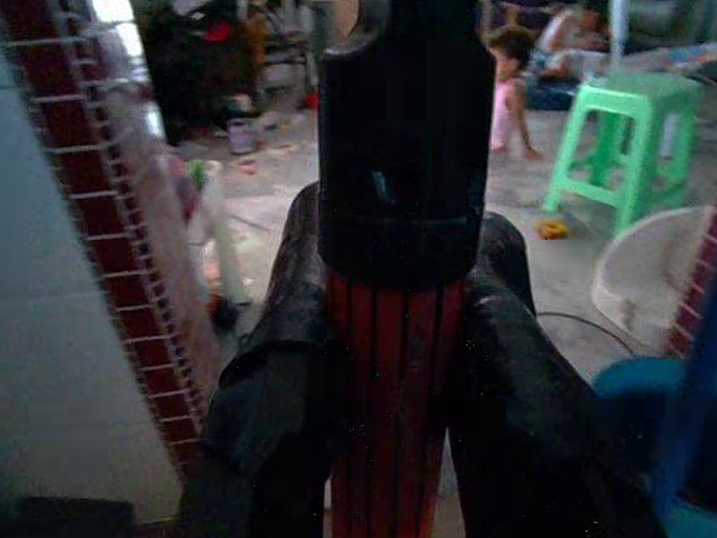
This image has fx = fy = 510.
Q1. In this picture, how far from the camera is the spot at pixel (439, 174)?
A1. 6.0 cm.

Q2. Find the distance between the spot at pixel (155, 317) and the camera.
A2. 63.3 cm.

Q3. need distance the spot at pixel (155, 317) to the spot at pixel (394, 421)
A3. 61.4 cm.

